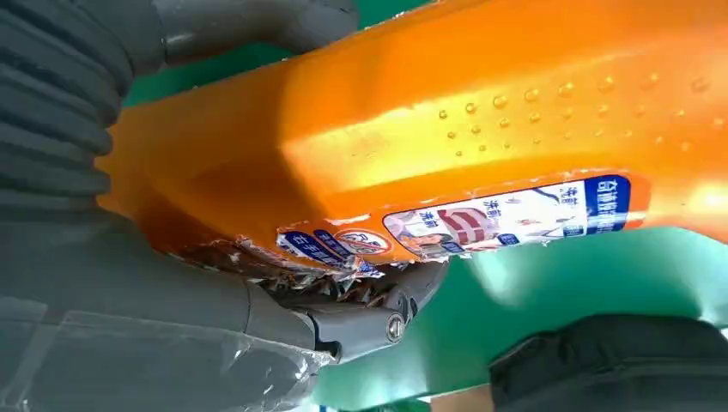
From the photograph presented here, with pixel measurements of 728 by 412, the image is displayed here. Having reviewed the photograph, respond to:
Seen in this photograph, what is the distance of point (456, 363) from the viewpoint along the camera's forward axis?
330 millimetres

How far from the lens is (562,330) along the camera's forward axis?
28.4 cm

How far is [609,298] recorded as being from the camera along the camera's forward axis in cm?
25.5

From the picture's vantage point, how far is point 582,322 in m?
0.275
